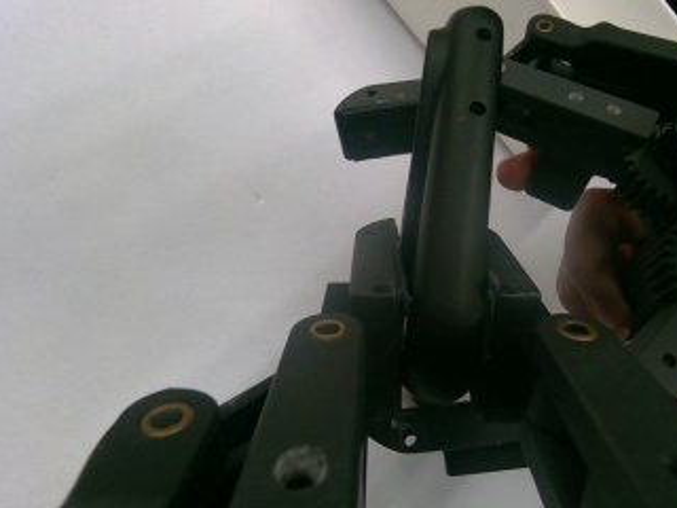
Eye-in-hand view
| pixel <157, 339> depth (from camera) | 22 cm. |
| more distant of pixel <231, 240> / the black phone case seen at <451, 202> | Pixel <231, 240>. |
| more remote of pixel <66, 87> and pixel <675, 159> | Pixel <66, 87>. |
